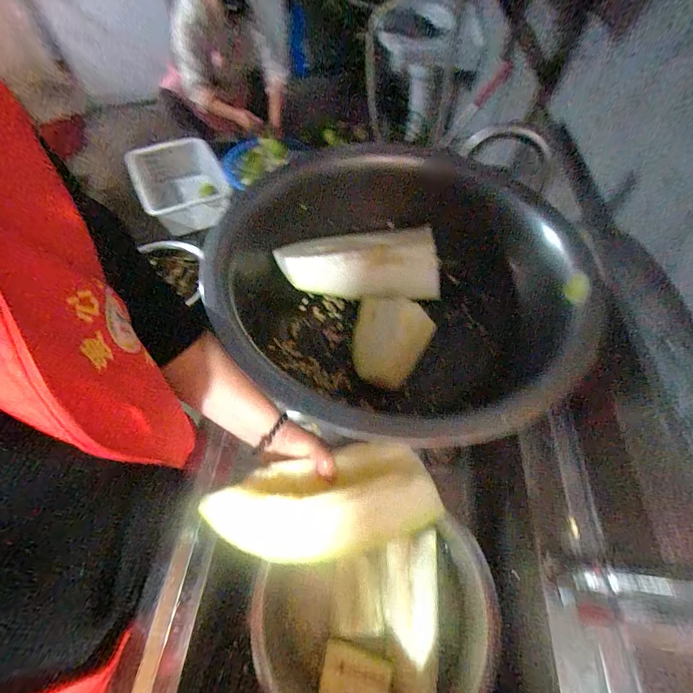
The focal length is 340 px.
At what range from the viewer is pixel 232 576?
54.1cm

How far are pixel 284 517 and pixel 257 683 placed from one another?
1.067ft

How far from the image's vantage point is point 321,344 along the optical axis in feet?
1.808

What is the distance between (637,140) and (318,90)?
46.2 cm

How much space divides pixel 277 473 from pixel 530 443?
0.358 meters

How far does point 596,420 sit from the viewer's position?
484mm

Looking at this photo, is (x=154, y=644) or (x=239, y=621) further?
(x=239, y=621)

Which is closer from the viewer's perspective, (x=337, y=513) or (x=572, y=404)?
(x=337, y=513)

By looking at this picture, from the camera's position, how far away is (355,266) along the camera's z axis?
545 millimetres

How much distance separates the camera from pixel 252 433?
0.428 metres

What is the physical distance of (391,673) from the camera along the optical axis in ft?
1.667

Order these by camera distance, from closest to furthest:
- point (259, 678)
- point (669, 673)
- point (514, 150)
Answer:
1. point (669, 673)
2. point (259, 678)
3. point (514, 150)

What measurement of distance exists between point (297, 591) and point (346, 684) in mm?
135

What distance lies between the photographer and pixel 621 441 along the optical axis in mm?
463

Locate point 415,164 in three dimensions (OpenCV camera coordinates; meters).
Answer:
(0.115, -0.302, 0.573)

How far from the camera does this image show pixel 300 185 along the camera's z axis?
546 millimetres

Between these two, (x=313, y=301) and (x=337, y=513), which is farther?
(x=313, y=301)

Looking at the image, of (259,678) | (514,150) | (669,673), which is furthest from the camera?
(514,150)

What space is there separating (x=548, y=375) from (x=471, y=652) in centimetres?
42.3

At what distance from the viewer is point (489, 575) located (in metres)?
0.536

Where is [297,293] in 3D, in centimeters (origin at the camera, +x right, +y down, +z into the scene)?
(-8.5, -9.0, 59.1)

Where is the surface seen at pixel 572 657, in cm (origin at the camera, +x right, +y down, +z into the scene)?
(25.6, 35.3, 39.2)

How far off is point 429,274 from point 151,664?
61.4 centimetres
